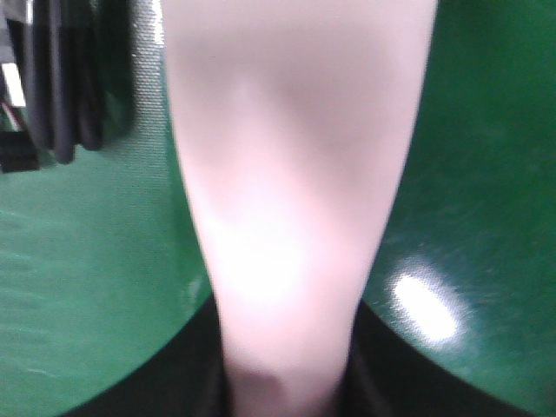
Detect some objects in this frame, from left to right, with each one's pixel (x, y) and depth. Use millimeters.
black cable: [36, 46]; 127 mm
black cable: [63, 100]; 133 mm
black cable: [89, 110]; 139 mm

